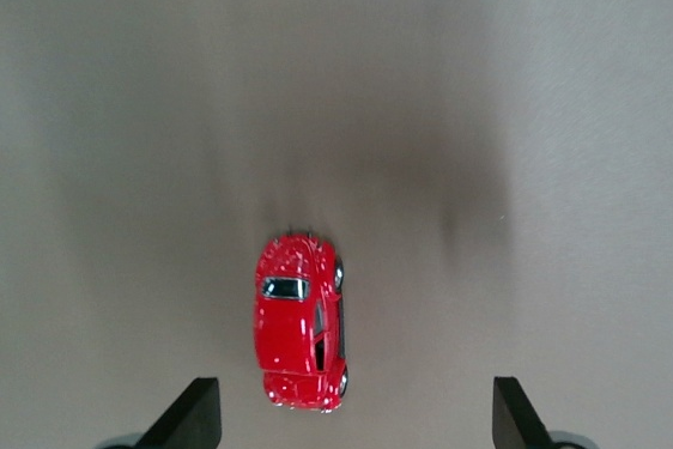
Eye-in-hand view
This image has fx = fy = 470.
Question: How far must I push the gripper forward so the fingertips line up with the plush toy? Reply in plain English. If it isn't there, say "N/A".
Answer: N/A

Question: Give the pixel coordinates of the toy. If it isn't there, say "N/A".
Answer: <301, 338>

